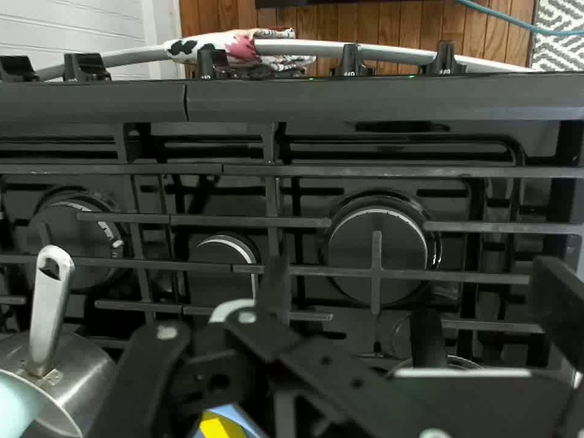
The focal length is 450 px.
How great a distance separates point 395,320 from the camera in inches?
18.83

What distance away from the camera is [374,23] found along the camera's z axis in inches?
48.86

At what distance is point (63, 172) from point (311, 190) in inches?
10.16

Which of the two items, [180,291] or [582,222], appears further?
[180,291]

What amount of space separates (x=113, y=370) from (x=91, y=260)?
0.13 meters

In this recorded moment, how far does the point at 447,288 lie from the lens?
459mm

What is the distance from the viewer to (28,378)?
0.43 m

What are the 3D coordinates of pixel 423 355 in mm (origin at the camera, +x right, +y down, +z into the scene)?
(106, 110, 352)

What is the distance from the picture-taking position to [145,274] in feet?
1.61

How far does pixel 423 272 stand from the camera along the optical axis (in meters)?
0.43

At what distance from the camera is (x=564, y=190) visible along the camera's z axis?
0.40 m

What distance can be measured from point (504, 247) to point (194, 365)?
0.41 meters

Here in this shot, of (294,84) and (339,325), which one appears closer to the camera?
(294,84)

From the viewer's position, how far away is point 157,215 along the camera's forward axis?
46.4 cm

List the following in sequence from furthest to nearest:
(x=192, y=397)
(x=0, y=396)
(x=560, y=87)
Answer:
(x=0, y=396)
(x=560, y=87)
(x=192, y=397)

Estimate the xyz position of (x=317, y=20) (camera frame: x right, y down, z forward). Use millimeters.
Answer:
(73, -564, 1267)

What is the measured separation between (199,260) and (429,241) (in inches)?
9.81

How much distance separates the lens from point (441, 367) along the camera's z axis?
340mm

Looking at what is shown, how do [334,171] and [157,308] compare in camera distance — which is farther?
[157,308]

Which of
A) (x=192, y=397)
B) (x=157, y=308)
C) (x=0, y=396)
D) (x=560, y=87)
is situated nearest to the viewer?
(x=192, y=397)

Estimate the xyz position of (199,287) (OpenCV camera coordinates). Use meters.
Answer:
(-0.102, 0.076, 0.506)

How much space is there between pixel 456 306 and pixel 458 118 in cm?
20.6

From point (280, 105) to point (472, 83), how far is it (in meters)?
0.17
